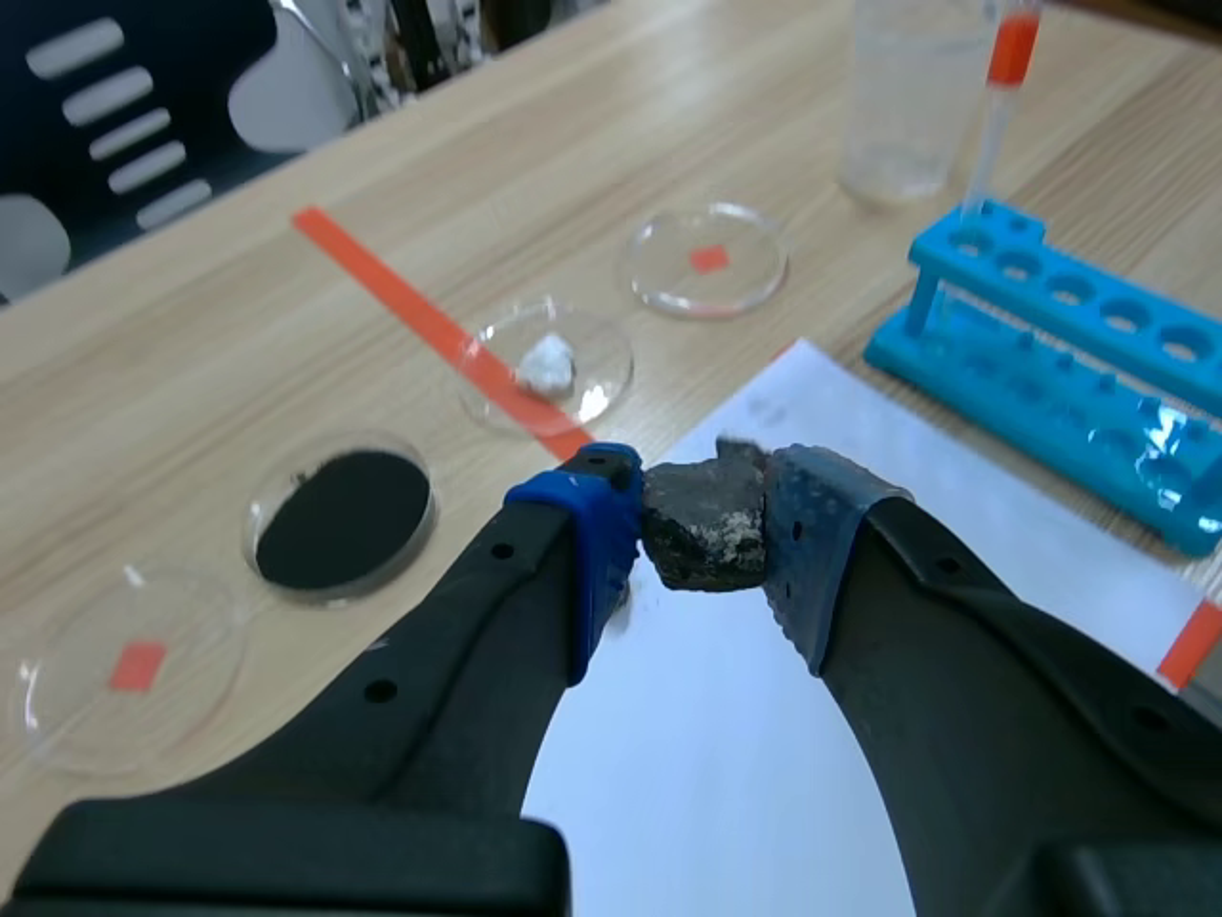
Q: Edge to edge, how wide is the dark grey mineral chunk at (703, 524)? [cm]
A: 2.3
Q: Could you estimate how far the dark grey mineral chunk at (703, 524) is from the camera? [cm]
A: 14.2
